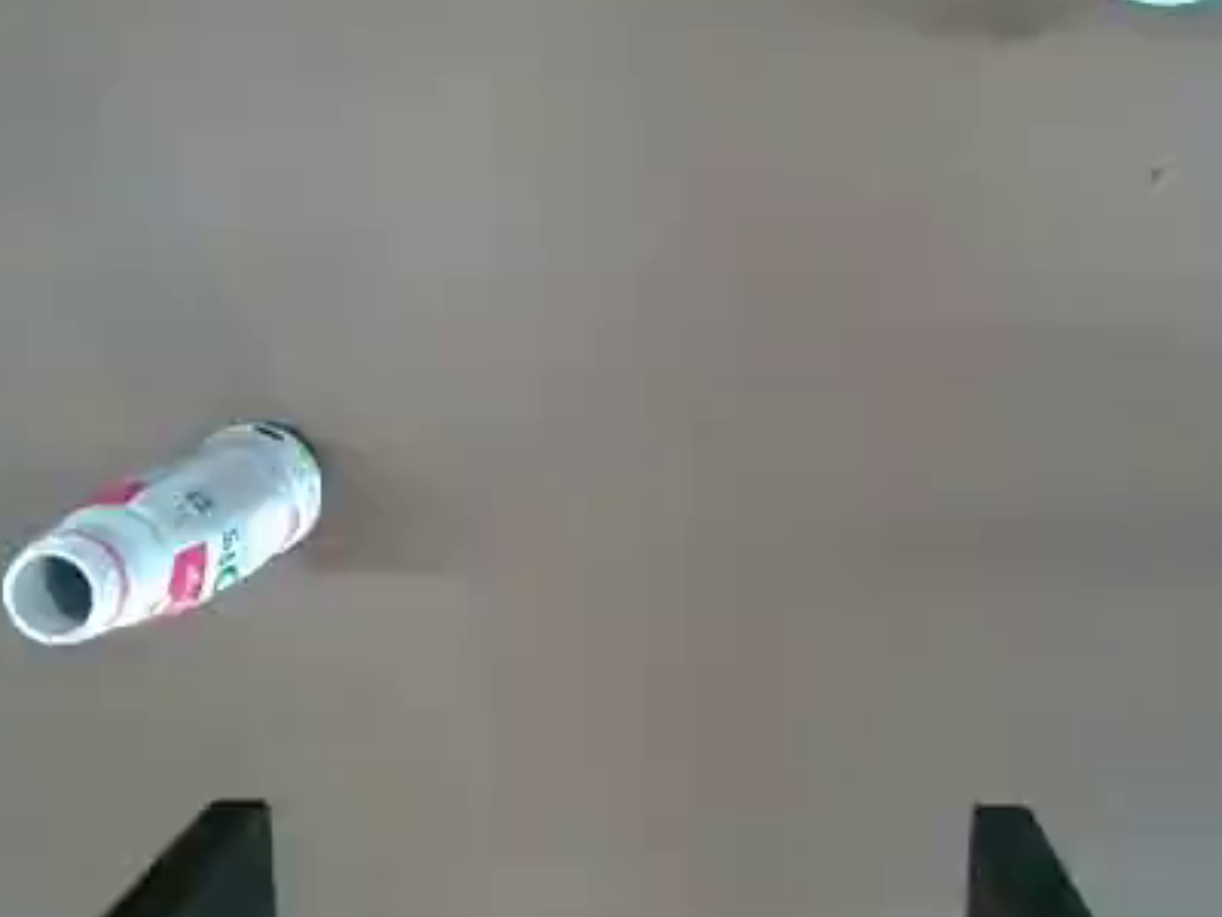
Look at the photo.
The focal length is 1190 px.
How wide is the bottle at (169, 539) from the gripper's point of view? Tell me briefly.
Width-wise, the bottle at (169, 539) comes in at 57 millimeters.
